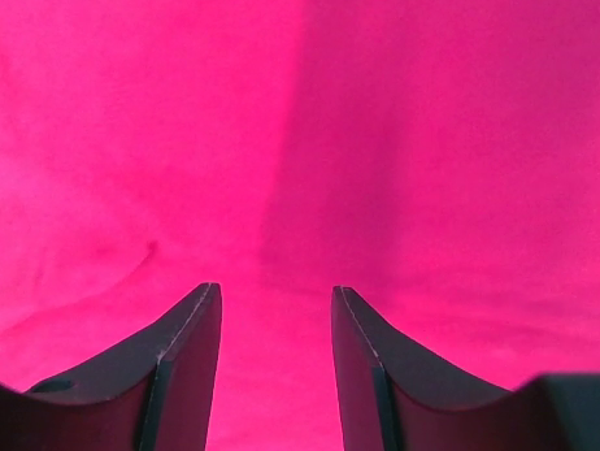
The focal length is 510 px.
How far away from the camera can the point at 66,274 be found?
0.216 meters

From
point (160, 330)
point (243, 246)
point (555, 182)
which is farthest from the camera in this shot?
point (243, 246)

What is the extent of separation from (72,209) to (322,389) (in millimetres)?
127

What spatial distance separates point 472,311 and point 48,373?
19.2 centimetres

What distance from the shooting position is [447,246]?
0.179 meters

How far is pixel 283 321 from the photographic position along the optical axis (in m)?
0.201

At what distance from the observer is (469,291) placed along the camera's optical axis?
0.182m

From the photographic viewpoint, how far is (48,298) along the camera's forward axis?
0.731 feet

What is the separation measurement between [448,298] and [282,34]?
4.30 inches

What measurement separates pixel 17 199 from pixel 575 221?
0.218 m

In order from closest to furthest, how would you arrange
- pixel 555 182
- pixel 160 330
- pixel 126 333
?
pixel 160 330 < pixel 555 182 < pixel 126 333

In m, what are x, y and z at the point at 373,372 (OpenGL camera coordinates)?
(0.012, -0.024, -0.082)

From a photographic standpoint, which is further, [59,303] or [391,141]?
[59,303]

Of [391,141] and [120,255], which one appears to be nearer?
[391,141]

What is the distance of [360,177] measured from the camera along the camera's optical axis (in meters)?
0.180

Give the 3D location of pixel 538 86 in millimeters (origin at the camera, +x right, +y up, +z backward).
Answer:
(75, 43, -162)

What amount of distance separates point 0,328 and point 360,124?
0.194 meters

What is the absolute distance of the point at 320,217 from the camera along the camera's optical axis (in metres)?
0.186

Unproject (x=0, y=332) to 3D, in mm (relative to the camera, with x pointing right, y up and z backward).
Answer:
(-144, -51, -237)

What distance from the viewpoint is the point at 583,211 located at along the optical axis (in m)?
0.167

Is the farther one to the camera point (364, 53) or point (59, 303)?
point (59, 303)

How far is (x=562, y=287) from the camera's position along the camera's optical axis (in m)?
0.174

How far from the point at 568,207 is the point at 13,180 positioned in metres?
0.216
